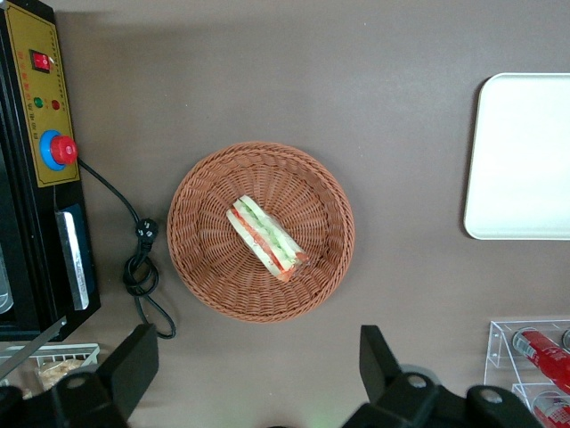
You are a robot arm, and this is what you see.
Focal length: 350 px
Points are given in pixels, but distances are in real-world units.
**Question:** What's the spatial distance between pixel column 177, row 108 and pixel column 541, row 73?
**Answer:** 567 mm.

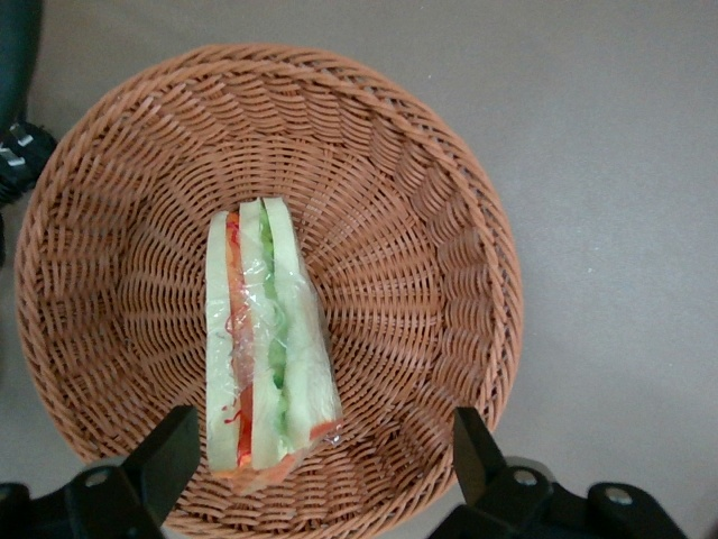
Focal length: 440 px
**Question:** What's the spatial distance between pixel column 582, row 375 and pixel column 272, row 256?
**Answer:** 217 mm.

